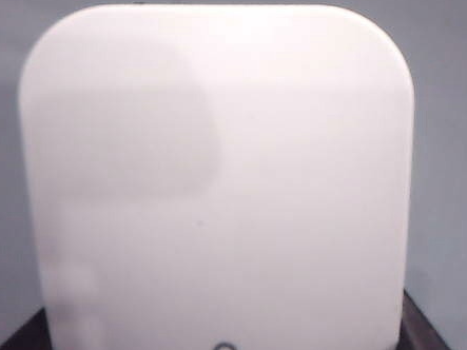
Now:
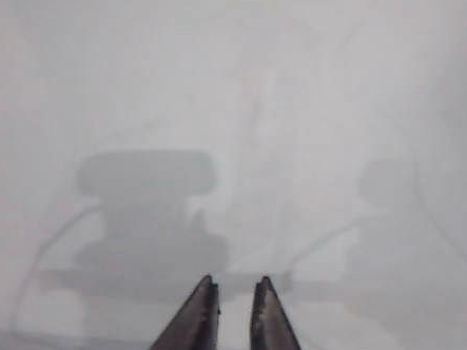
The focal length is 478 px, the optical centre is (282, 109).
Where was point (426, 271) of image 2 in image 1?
out of view
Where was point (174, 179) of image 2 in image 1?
out of view
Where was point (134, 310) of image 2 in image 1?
out of view
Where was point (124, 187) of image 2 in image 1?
out of view
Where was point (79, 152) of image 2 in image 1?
out of view
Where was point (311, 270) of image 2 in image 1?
out of view
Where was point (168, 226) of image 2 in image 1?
out of view
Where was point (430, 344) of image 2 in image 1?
out of view
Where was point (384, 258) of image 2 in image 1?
out of view
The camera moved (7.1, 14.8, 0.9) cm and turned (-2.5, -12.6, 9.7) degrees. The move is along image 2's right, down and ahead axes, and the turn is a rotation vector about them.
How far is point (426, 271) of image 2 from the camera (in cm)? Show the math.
In image 1: out of view, so can't triangulate
Estimated depth ≈ 25.6 cm
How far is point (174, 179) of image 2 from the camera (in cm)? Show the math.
In image 1: out of view, so can't triangulate
Estimated depth ≈ 25.2 cm
